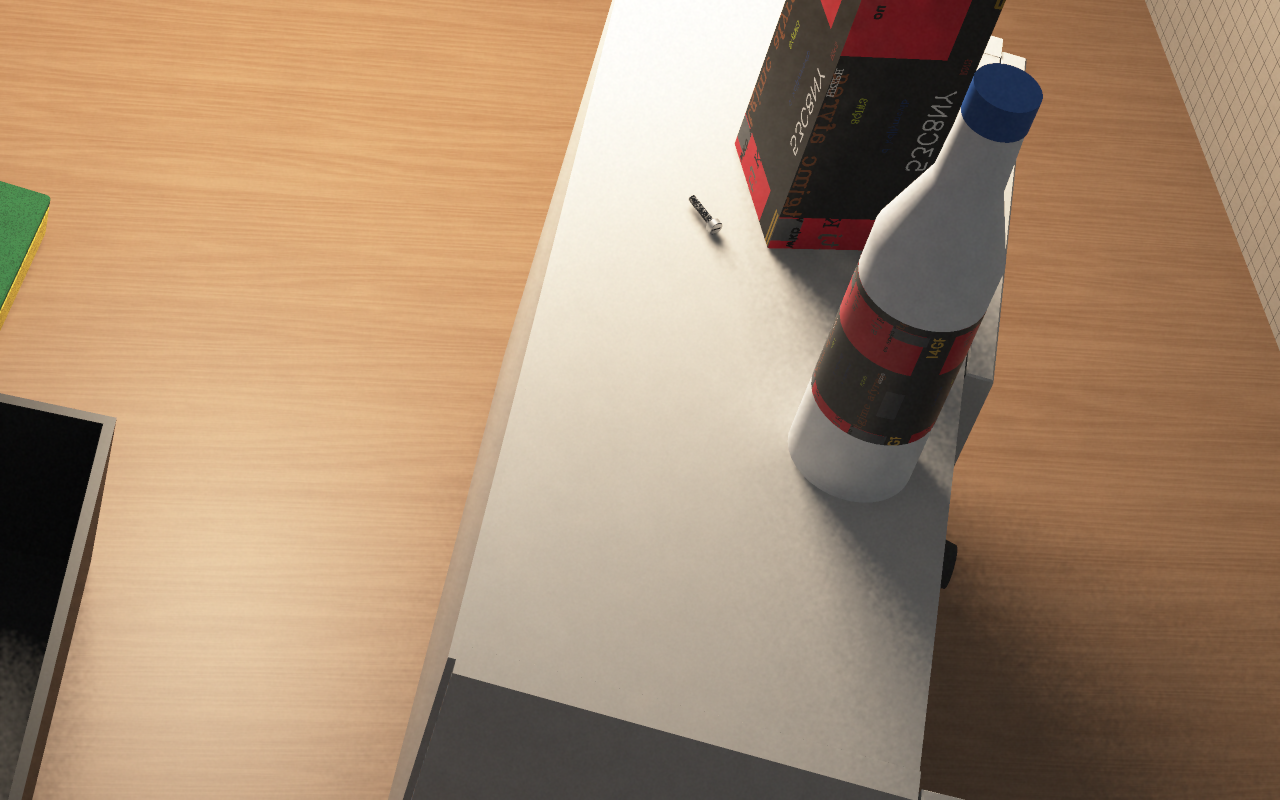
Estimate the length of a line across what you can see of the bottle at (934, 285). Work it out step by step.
Physical size ≈ 5.8 cm
Endpoints: (862, 254), (986, 308)
Size in pixels = √((986 − 862)² + (308 − 254)²) = 135 px
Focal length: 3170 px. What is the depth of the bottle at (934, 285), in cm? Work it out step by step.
Depth = focal length × physical size ÷ size in pixels = 3170 × 5.8 ÷ 135 = 136.2 cm
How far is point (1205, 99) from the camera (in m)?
2.219
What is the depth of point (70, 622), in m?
1.628
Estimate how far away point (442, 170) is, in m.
2.021
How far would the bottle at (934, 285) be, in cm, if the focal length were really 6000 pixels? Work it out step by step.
Depth = focal length × physical size ÷ size in pixels = 6000 × 5.8 ÷ 135 = 257.8 cm
